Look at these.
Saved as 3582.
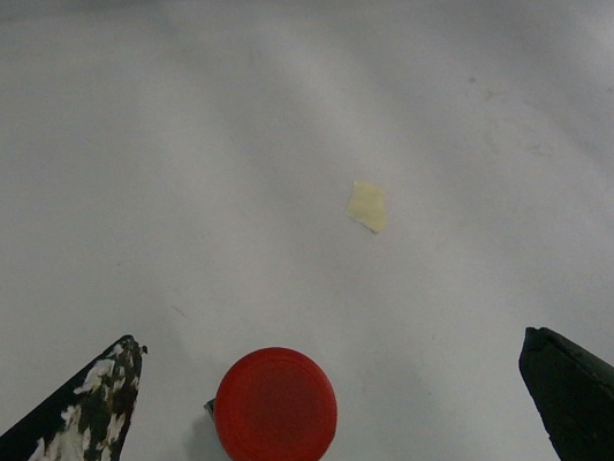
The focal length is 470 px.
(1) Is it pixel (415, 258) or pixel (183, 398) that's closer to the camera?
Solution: pixel (183, 398)
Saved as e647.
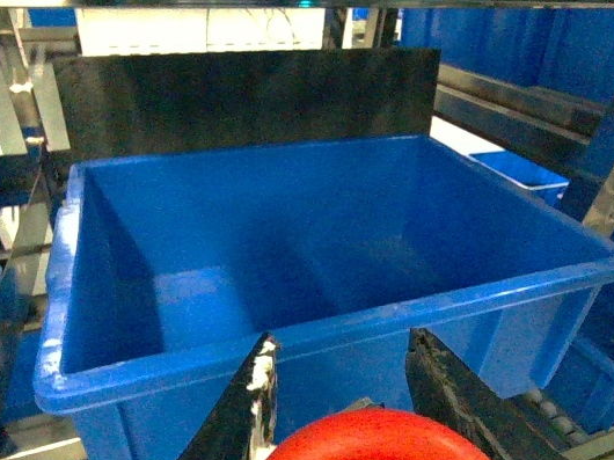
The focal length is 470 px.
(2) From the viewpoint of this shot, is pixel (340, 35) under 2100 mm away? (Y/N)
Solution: Y.
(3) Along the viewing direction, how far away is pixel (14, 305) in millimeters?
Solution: 576
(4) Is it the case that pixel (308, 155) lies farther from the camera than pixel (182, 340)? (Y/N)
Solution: Y.
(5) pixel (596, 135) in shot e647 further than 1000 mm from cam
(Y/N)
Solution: N.
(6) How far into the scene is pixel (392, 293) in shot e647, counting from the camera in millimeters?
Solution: 621
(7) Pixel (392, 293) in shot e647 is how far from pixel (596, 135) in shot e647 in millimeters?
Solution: 322
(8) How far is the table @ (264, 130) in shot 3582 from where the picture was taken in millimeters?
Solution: 289
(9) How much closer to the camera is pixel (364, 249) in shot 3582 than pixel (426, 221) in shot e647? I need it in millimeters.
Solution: 415
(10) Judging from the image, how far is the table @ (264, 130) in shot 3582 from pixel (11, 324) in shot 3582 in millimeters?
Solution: 170
